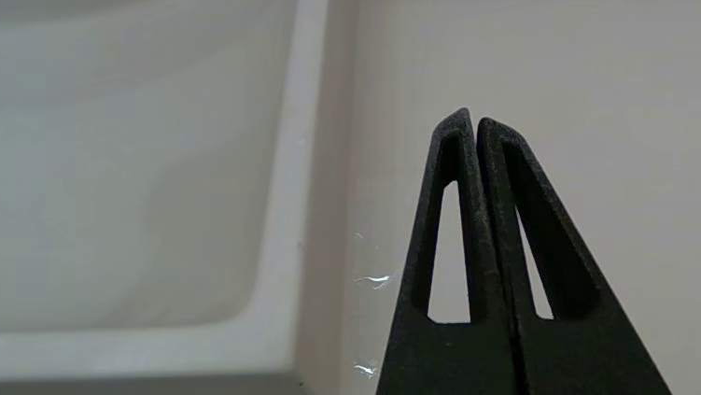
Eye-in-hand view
Question: Which is farther from the spot the photo was taken from, pixel [595, 164] or pixel [60, 266]?
Answer: That would be pixel [60, 266].

Question: Compute the depth of pixel [15, 392] in camera coordinates.
Answer: Depth: 0.224 meters.

Question: Which is closer to the camera if you compare pixel [72, 6] and pixel [330, 387]?
Answer: Should be pixel [330, 387].

Question: In this picture, how far from the camera is pixel [489, 104]?
Answer: It's 0.312 meters away.

Question: distance from camera to pixel [590, 355]?
Answer: Around 0.074 meters.

Question: Kindly provide the distance between pixel [72, 6] and pixel [15, 392].
Answer: I'd say 0.320 meters.

